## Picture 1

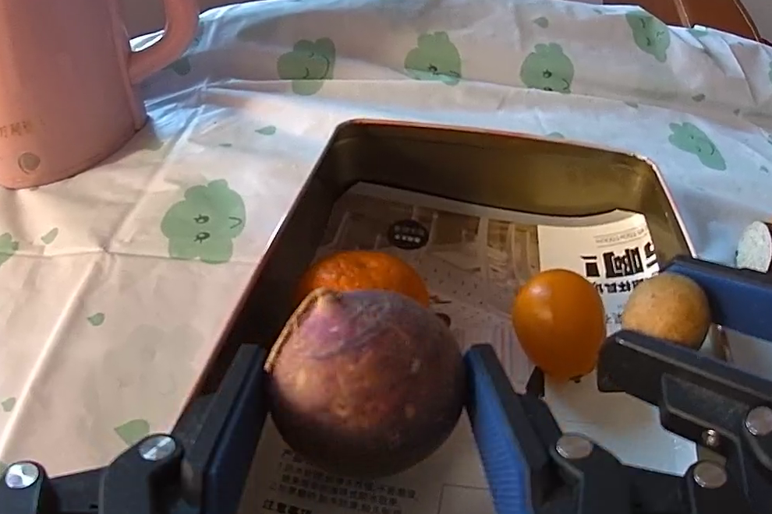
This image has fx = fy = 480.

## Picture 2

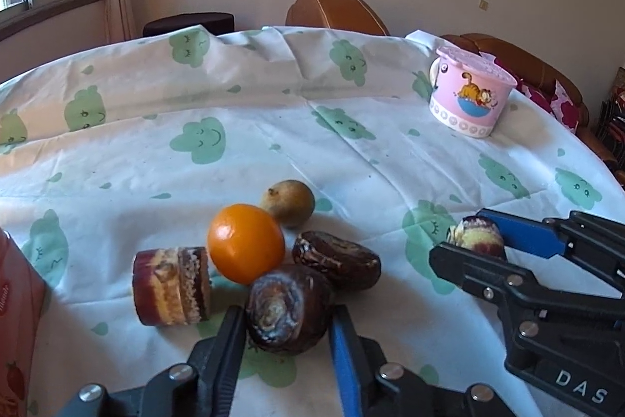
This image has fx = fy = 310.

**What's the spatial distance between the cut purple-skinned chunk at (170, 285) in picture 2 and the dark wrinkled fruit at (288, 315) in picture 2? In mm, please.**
Around 45 millimetres, point to point.

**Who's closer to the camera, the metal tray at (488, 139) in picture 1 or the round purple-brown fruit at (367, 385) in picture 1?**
The round purple-brown fruit is closest.

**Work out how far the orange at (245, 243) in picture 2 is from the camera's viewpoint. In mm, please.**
Around 129 millimetres.

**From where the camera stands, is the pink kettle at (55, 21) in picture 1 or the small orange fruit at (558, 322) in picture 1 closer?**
The small orange fruit, by the look of it.

